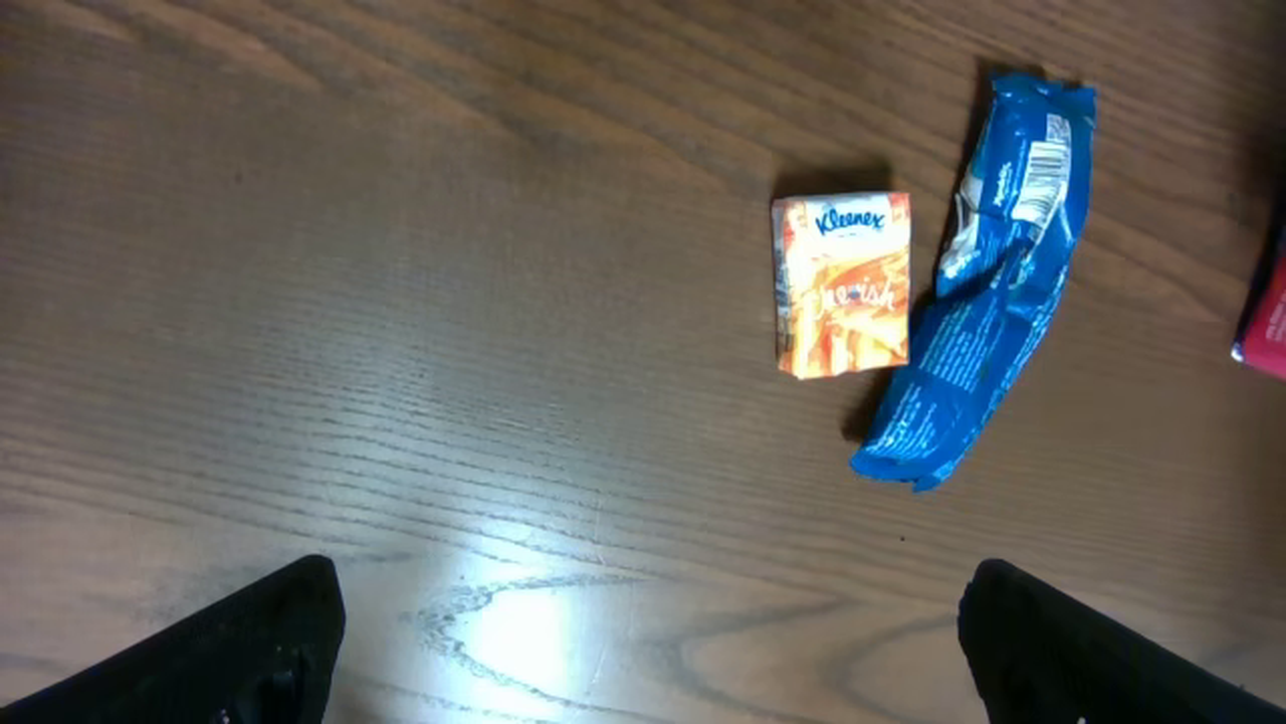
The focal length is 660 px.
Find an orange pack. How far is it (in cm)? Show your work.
Position in the image: (840, 234)
Endpoints: (840, 196), (847, 371)
Size in pixels = √((847 - 840)² + (371 - 196)²) = 175 px
True size ≈ 7.2 cm
Depth = focal length · true size / size in pixels = 660 · 7.2 / 175 = 27.2 cm
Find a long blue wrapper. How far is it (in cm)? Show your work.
Position in the image: (1025, 188)
Endpoints: (914, 490), (1064, 86)
Size in pixels = √((1064 - 914)² + (490 - 86)²) = 431 px
True size ≈ 18.8 cm
Depth = focal length · true size / size in pixels = 660 · 18.8 / 431 = 28.8 cm
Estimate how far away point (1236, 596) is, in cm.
39.1
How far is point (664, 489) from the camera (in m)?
0.303
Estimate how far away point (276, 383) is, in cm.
26.1
